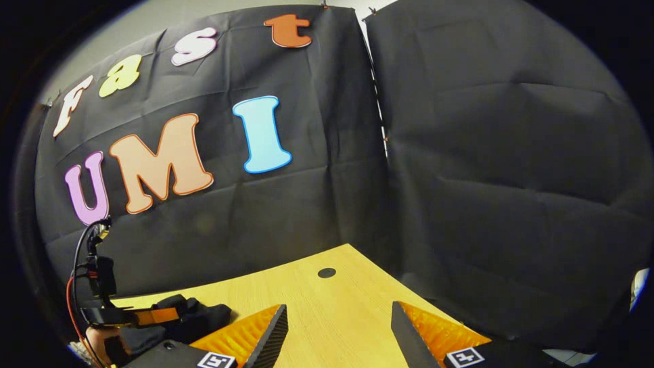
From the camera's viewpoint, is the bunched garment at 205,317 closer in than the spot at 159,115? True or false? True
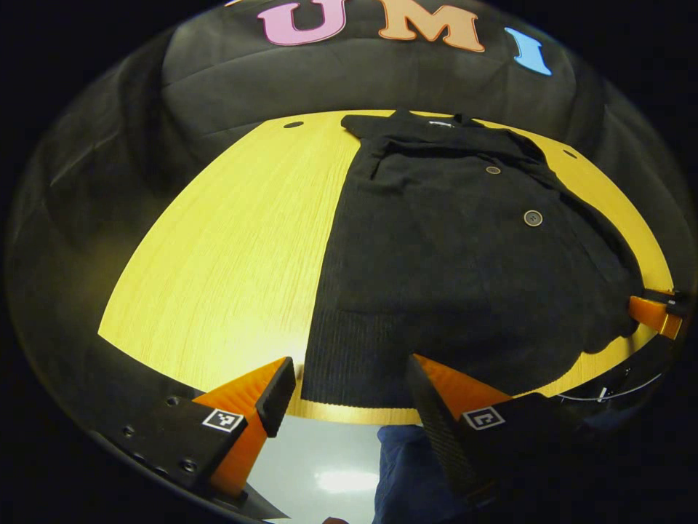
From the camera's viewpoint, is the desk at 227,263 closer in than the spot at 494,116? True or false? True
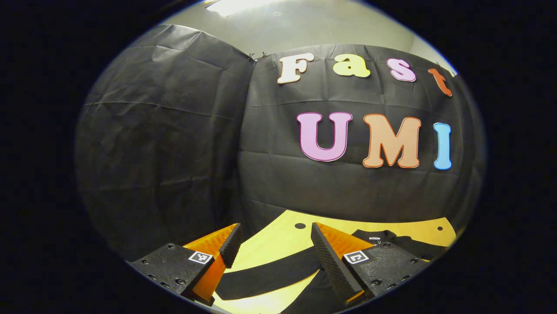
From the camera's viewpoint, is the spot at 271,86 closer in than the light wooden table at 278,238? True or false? False
